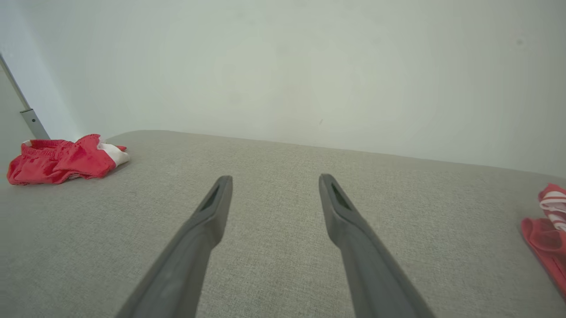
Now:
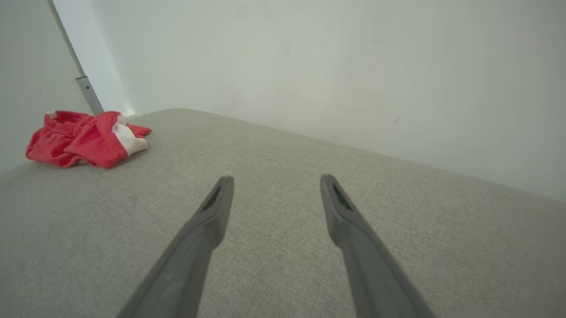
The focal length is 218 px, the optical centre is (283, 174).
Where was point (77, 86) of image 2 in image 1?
[22, 119]
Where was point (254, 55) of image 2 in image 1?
[205, 81]
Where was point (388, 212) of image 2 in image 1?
[310, 174]
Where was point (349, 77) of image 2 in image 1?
[282, 94]
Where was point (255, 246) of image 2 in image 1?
[230, 202]
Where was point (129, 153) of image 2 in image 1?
[117, 164]
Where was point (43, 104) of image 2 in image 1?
out of view
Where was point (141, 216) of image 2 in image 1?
[144, 201]
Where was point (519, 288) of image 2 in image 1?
[377, 196]
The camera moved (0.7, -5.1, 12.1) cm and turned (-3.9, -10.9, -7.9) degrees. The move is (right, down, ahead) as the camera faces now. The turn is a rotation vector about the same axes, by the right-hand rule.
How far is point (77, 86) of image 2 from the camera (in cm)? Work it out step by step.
Match in image 1: (22, 119)
Lens distortion: too large to triangulate
Estimated depth ~ 86.2 cm
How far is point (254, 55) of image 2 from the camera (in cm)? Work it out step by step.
Match in image 1: (205, 81)
Lens distortion: small
Corrected for the turn = (205, 81) rotated by (3.9, 10.9, 7.9) degrees = (262, 60)
Disparity in x = 262 - 254 = 8 px, too small to triangulate
Estimated depth ~ 54.0 cm
